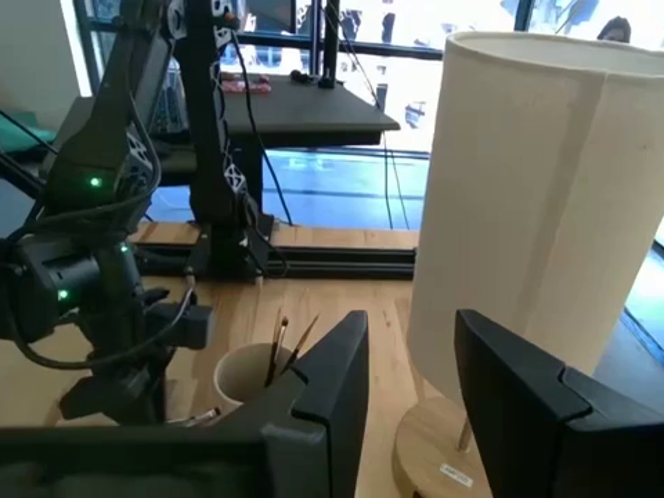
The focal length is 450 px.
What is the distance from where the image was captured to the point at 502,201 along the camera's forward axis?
239 mm

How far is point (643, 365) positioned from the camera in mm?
1783

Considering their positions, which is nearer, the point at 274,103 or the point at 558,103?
the point at 558,103

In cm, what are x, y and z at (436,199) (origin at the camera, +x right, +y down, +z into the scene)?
(7.0, -3.3, 29.2)

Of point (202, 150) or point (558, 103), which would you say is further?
point (202, 150)

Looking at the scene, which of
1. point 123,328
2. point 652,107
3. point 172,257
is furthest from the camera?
point 172,257

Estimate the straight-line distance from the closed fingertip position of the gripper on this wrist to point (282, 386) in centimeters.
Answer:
4.9

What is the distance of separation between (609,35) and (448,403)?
3.22 metres

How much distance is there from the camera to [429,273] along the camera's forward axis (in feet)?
1.03

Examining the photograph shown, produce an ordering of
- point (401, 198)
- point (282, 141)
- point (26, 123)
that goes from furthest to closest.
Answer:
point (26, 123)
point (401, 198)
point (282, 141)

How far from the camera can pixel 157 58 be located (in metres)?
0.43

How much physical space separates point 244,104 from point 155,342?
33.70 inches

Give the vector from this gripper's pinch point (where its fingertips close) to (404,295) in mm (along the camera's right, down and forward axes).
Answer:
(99, 58, 623)

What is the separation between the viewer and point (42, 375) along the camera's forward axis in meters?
0.56

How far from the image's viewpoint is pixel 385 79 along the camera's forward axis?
3429mm

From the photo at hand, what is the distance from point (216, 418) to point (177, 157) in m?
0.67

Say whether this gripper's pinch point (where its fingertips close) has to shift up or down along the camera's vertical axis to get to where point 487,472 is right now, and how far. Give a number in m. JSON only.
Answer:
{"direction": "down", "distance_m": 0.023}

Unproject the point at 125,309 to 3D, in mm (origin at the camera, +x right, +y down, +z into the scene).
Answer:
(-181, 53, 413)

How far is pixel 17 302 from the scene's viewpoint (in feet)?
1.14

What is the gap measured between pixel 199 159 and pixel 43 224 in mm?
280

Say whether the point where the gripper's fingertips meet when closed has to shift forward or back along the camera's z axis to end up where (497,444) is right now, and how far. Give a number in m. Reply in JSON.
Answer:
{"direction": "back", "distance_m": 0.031}

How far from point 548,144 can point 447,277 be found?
112mm

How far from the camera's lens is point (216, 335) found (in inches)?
24.79

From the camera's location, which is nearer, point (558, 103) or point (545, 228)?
point (558, 103)

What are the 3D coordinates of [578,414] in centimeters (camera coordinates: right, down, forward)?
(3.2, 2.2, 5.5)

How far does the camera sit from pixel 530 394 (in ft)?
0.21

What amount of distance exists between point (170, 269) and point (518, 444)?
0.73 metres
